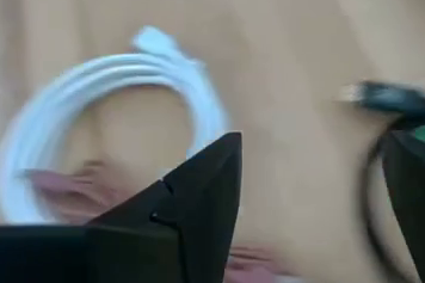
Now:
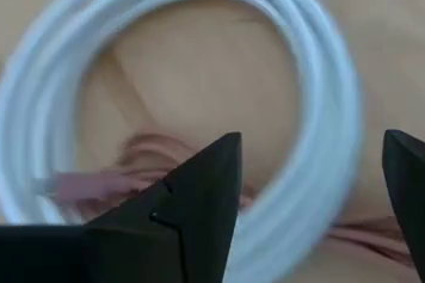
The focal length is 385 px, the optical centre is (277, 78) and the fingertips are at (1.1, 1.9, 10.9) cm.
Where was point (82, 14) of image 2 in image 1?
[86, 79]
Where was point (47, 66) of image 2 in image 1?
[54, 107]
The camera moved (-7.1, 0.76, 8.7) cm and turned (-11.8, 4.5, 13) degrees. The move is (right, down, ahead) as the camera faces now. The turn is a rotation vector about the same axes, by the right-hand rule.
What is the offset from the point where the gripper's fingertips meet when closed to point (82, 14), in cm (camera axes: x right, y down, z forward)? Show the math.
Match in image 1: (86, 79)
Lens distortion: small
With the camera's turn undone = (86, 79) rotated by (11.8, -4.5, -13) degrees = (41, 47)
Parallax in x = 41 - 82 = -41 px
Pixels from centre = 41 - 277 = -236 px
Depth = (focal length * move right - pixels from centre * move ahead) / parallax = (385 * (-7.1) - (-236) * 8.7) / (-41) = (-2733.5 - (-2053.2)) / (-41) = -680.3 / (-41) = 16.6 cm
Right of the camera = (x - centre x) * depth / focal length = (82 - 277) * 16.6 / 385 = -8.4 cm
Down from the camera = (y - centre y) * depth / focal length = (14 - 78) * 16.6 / 385 = -2.8 cm
From the fingertips = (right, down, depth) - fingertips = (-8.4, -2.8, 16.6) - (1.1, 1.9, 10.9) = (-9.5, -4.7, 5.7) cm
Between the fingers? no
